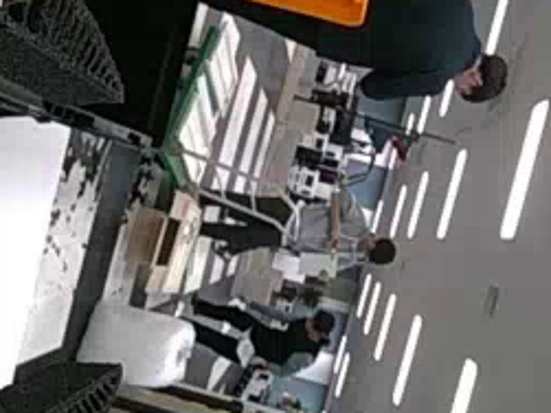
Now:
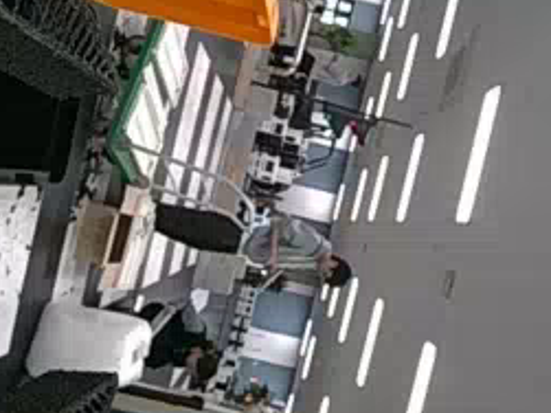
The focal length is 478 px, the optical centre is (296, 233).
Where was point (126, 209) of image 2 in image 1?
[174, 214]
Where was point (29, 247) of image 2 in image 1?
[85, 245]
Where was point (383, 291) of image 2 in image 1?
[421, 307]
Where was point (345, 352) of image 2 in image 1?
[381, 370]
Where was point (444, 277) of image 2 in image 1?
[487, 294]
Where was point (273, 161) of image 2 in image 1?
[312, 175]
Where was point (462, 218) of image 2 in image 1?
[506, 235]
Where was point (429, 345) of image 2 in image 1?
[469, 363]
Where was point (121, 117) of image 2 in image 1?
[175, 123]
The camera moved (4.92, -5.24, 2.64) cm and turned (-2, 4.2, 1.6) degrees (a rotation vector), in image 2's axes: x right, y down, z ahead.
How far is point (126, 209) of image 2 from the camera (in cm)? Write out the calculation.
In image 1: (174, 214)
Lens distortion: small
Without the rotation = (174, 214) rotated by (2, -4.2, -1.6) degrees = (135, 201)
Parallax in x = 135 - 126 = 9 px, too small to triangulate
Estimated depth ~ 283.0 cm
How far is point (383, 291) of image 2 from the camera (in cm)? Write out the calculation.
In image 1: (421, 307)
Lens distortion: small
Without the rotation = (421, 307) rotated by (2, -4.2, -1.6) degrees = (385, 286)
Parallax in y = 286 - 291 = -5 px, too small to triangulate
Estimated depth ~ 687.1 cm
